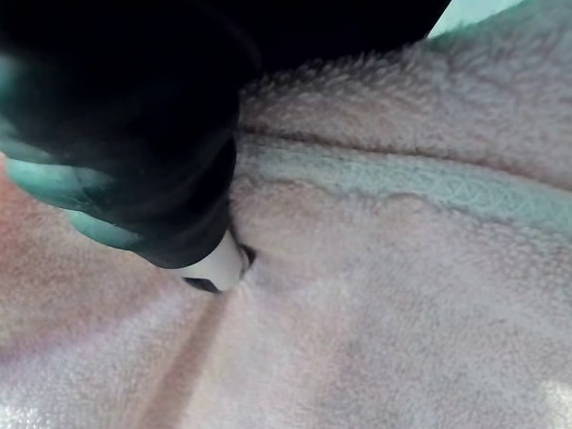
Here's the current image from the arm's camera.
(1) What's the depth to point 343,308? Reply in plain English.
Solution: About 10.6 centimetres from the camera.
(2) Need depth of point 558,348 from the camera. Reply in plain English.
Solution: Roughly 10.4 centimetres.
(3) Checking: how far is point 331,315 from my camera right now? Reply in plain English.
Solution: Close to 10.7 centimetres.
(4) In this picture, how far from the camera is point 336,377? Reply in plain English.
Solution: It's about 11.0 centimetres away.
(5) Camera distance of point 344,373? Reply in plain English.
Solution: Looks like 11.0 centimetres.
